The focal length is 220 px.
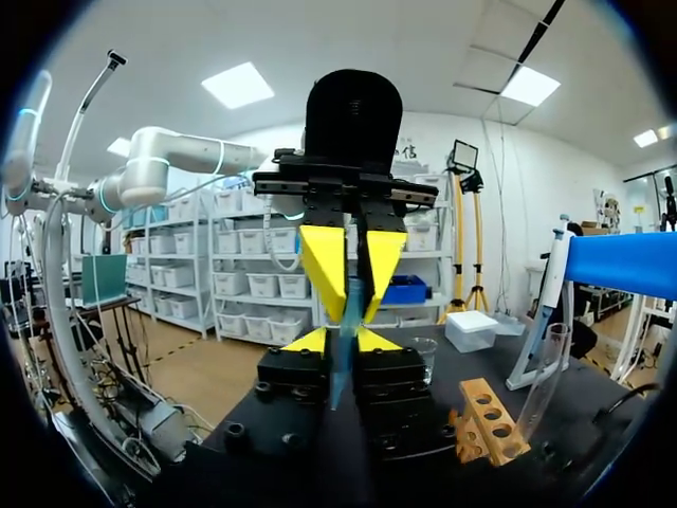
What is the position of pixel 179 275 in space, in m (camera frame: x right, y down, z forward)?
(-2.044, 0.344, 2.228)

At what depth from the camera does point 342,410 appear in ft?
0.96

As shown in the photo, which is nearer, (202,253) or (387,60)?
(387,60)

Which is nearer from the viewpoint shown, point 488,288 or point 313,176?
point 313,176

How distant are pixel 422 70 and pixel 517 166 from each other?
1.71 metres

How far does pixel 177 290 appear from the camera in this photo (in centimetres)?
211.9

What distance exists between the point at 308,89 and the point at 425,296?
232.8cm

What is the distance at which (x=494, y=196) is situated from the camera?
2.12 meters

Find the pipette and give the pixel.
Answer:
(557, 277)

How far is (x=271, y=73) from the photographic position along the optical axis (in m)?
1.56

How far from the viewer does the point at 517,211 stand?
207.5 cm

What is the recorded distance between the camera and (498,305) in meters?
2.10

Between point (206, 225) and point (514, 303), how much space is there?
12.535 ft

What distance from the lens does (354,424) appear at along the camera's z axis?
0.833 feet

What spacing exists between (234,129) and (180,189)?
1.09 meters

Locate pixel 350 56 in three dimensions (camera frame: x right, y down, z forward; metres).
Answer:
(0.066, -1.658, 1.404)

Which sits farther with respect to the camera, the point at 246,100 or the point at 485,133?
the point at 485,133

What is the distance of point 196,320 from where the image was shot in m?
2.23
